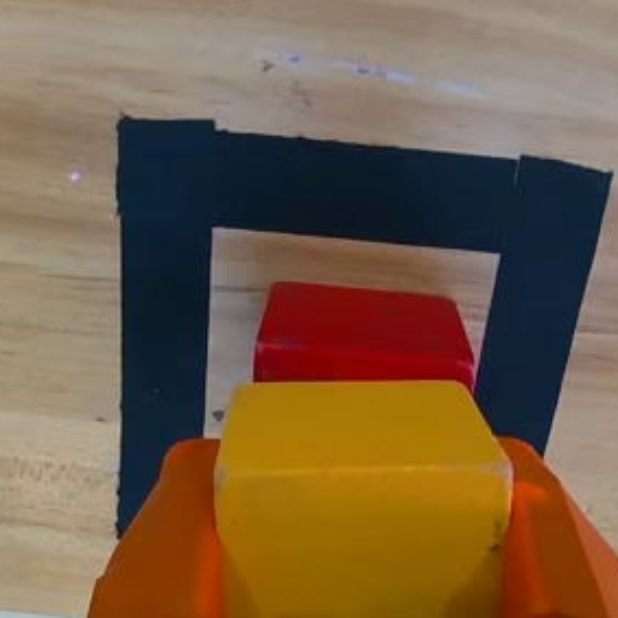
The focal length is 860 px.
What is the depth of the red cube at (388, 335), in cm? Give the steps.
Real span: about 4.0 cm
Opposite edges: (260, 331), (469, 339)
Apparent span = sqrt((469 - 260)^2 + (339 - 331)^2) = 209 px
Depth = focal length * real span / apparent span = 860 * 4.0 / 209 = 16.5 cm
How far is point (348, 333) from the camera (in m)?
0.160
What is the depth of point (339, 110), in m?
0.173
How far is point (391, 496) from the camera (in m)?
0.115
